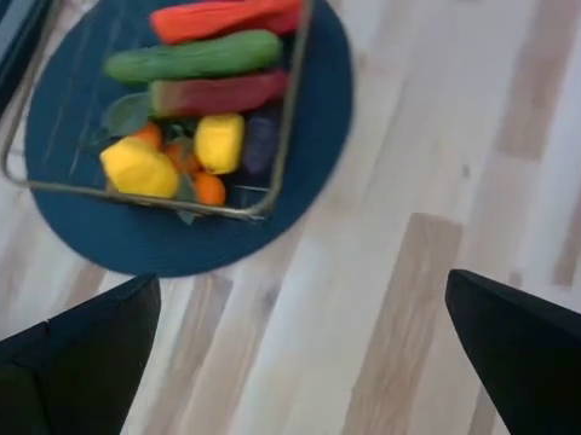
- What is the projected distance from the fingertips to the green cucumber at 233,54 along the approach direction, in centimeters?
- 28.0 centimeters
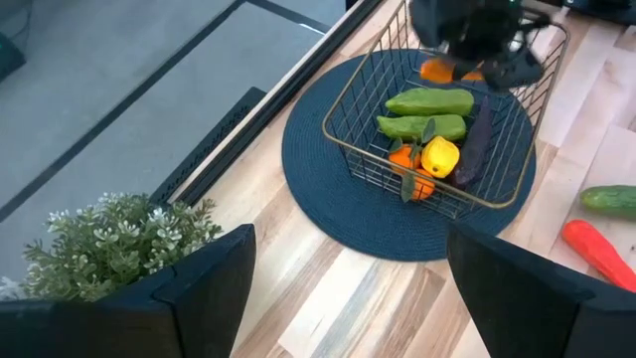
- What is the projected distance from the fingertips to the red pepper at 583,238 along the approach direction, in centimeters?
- 24.4 centimeters
